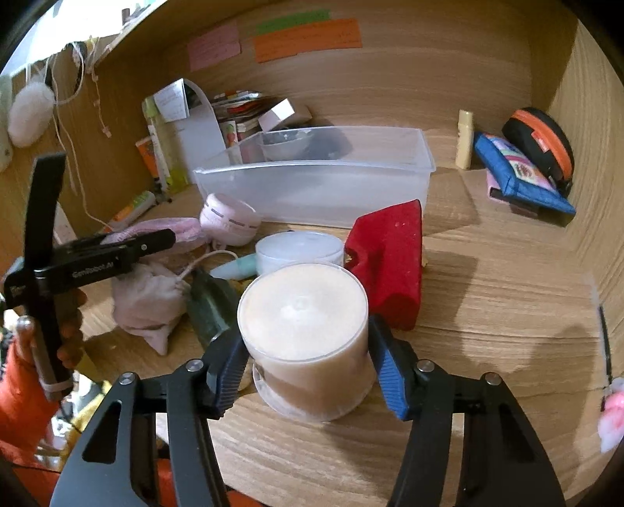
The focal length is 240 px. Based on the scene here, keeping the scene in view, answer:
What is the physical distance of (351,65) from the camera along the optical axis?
316mm

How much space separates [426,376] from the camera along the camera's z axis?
66 millimetres

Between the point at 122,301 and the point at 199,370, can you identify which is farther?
the point at 122,301

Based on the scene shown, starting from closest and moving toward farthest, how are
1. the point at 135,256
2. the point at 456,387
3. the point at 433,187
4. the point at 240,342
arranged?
the point at 456,387, the point at 240,342, the point at 135,256, the point at 433,187

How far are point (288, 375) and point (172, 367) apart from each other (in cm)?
12.5

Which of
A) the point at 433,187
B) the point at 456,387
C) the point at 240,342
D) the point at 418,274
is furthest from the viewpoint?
the point at 433,187

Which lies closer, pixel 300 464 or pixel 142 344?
pixel 300 464

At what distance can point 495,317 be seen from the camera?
0.449ft

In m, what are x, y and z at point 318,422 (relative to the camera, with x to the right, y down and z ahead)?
(0.006, 0.086, 0.106)

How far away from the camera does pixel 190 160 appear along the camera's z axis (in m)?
0.420

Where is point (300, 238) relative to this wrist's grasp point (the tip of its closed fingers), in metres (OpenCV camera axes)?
(-0.006, -0.053, 0.061)

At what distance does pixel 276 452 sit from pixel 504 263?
237mm

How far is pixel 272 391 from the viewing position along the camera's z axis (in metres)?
0.099

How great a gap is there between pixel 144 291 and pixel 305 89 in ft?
1.404

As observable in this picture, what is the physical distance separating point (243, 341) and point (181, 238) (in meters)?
0.163

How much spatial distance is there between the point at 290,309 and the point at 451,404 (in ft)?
0.226

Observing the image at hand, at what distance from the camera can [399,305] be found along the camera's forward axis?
13.5cm

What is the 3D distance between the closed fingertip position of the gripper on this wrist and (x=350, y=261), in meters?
0.055

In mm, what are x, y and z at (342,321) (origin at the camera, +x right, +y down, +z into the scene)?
(13, 24, 89)

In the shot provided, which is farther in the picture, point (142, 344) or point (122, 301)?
point (142, 344)

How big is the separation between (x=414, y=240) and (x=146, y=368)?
219 mm

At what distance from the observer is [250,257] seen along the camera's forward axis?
21.3 centimetres

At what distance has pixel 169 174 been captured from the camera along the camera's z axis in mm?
408

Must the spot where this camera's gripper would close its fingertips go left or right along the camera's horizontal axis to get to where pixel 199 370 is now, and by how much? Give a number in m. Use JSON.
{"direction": "left", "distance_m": 0.037}

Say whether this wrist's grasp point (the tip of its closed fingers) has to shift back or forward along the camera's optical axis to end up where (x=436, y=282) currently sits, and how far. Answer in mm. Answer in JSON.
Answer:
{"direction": "forward", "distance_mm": 45}

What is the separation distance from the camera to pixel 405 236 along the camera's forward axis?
0.438ft

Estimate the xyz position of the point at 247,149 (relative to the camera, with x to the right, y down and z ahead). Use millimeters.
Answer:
(-91, -167, 332)
